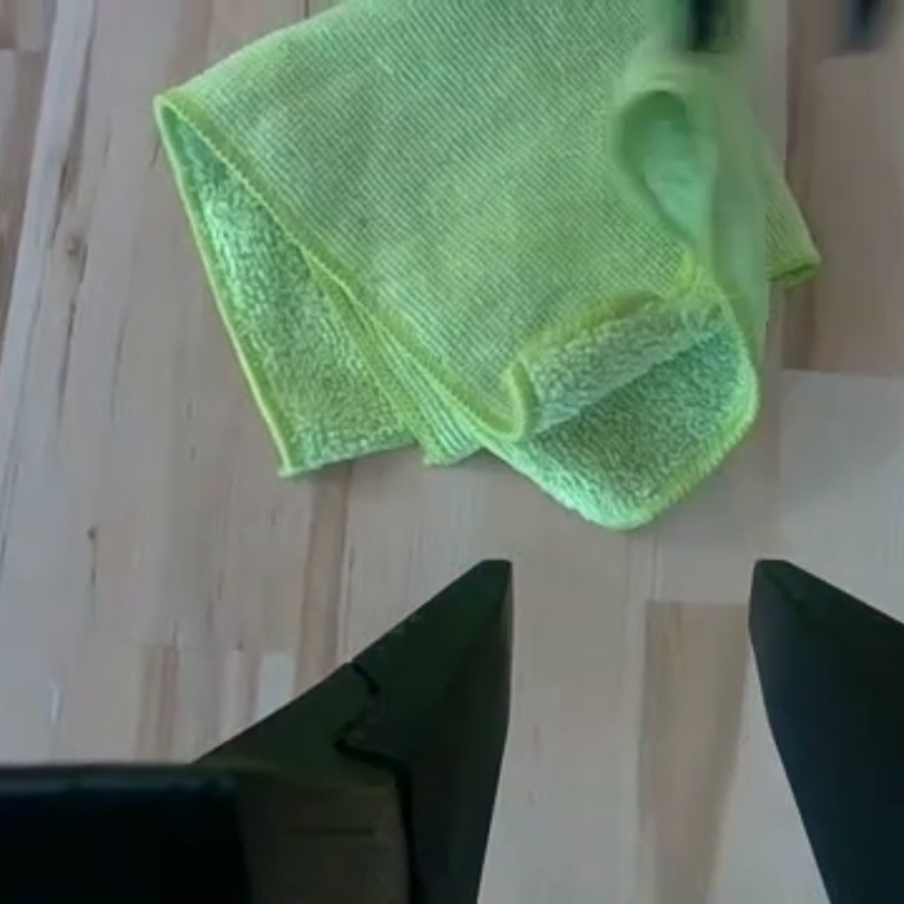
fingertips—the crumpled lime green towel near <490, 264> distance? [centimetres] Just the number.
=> 14.3
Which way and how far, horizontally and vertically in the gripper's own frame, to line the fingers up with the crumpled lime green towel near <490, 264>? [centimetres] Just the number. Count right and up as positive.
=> (-3.3, 2.9)
